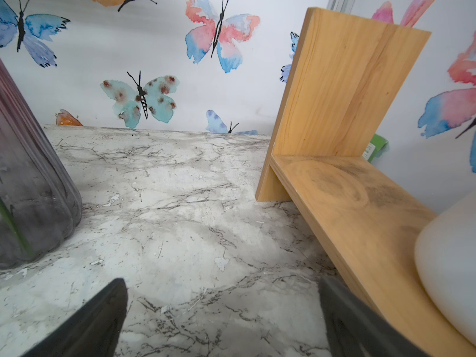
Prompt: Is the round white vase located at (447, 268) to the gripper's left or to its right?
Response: Right, I think.

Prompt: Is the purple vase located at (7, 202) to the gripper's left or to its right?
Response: Left, I think.

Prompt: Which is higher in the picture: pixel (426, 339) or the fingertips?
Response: In the picture, the fingertips appear higher than pixel (426, 339).

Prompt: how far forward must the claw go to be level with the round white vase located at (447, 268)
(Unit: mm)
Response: Still 23 millimetres.

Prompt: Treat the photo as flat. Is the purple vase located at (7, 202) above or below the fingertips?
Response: In the photo, the purple vase located at (7, 202) is above the fingertips.

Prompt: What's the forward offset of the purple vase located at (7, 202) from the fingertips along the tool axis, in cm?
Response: Around 7.0 centimetres to go.

